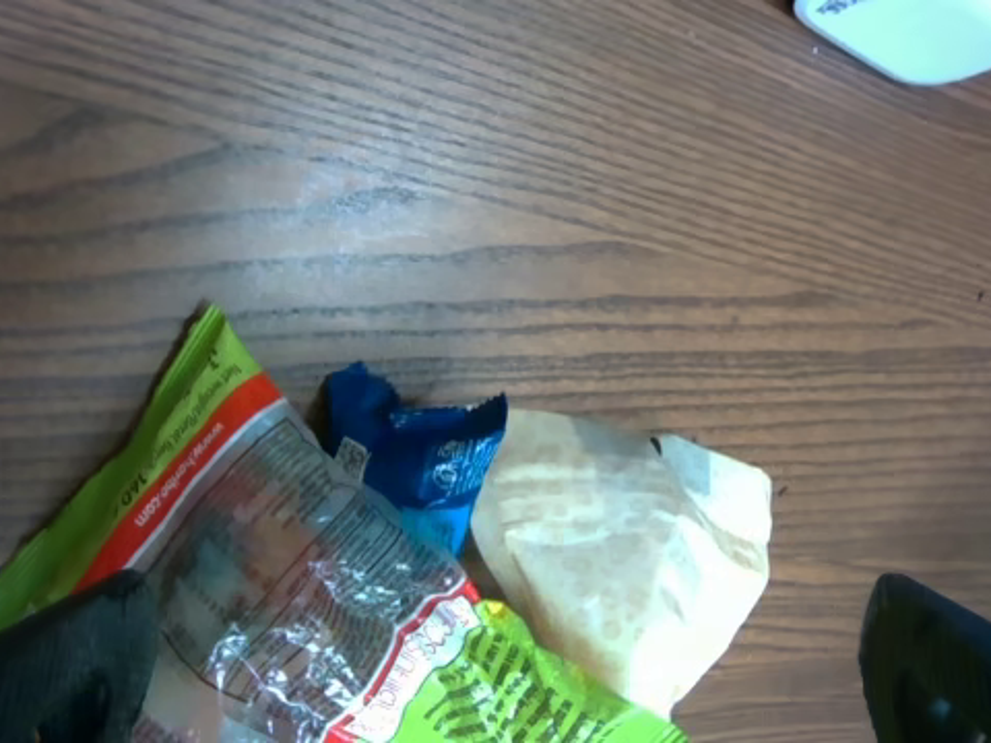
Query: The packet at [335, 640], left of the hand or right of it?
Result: Left
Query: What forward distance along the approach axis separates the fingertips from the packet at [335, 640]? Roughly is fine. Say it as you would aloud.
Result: Five centimetres
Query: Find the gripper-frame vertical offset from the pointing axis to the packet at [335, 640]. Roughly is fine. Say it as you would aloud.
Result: Six centimetres down
